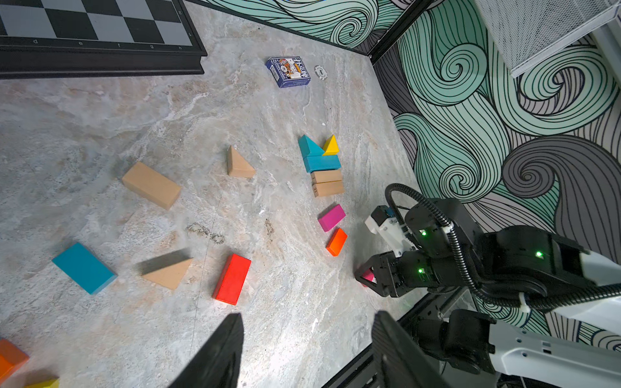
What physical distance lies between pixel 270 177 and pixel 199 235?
0.15 m

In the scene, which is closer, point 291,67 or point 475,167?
point 291,67

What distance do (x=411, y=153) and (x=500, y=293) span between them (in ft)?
1.82

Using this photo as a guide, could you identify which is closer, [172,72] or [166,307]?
[166,307]

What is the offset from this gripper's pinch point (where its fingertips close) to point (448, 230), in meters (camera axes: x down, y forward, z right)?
(-0.011, 0.184, 0.182)

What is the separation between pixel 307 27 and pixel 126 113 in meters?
0.51

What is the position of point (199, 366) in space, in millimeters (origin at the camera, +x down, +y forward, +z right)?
(47, 65, -32)

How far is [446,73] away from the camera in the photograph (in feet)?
2.06

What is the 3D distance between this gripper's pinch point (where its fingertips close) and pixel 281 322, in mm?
286

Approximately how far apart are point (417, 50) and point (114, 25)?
74.5 cm

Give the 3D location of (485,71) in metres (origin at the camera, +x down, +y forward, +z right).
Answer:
(-0.308, 0.563, 0.466)

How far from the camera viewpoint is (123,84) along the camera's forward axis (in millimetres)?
322

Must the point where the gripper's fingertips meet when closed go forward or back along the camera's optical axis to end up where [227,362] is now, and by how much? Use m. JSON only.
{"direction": "back", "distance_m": 0.020}

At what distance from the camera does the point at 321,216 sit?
44.3 centimetres

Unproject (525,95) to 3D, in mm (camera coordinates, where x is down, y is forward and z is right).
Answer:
(-229, 517, 522)

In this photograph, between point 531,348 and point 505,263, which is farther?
point 531,348

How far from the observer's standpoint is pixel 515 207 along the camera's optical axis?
56.6cm

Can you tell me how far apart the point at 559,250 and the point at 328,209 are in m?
0.33

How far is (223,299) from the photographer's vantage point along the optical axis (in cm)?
28.6

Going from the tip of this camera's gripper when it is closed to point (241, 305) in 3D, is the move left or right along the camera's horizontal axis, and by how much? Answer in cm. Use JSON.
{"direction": "left", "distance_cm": 9.6}

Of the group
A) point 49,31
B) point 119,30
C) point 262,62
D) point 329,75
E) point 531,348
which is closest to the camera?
point 49,31

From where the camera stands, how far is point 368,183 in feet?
1.80

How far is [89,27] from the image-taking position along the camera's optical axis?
0.28 meters

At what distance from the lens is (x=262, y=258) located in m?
0.36

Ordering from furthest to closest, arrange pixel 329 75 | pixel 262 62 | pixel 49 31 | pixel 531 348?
pixel 329 75 → pixel 262 62 → pixel 531 348 → pixel 49 31

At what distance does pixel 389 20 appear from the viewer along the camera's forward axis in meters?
0.68

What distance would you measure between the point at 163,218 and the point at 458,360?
0.53 meters
